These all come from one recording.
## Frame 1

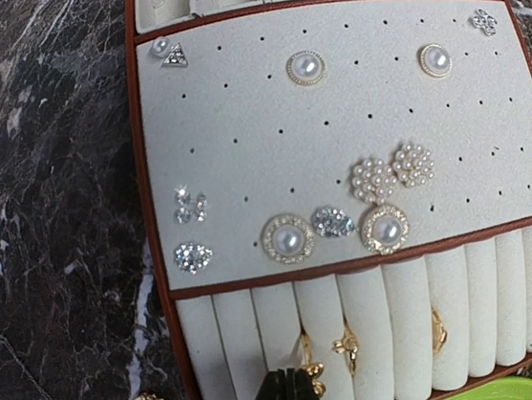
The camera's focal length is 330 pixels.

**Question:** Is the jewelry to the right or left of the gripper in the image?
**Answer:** right

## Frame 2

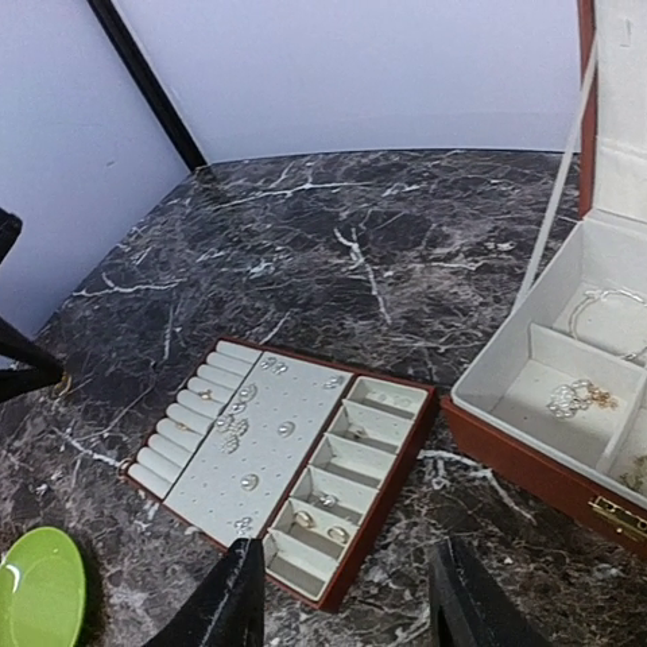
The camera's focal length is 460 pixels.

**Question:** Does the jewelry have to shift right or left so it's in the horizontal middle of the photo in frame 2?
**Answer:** left

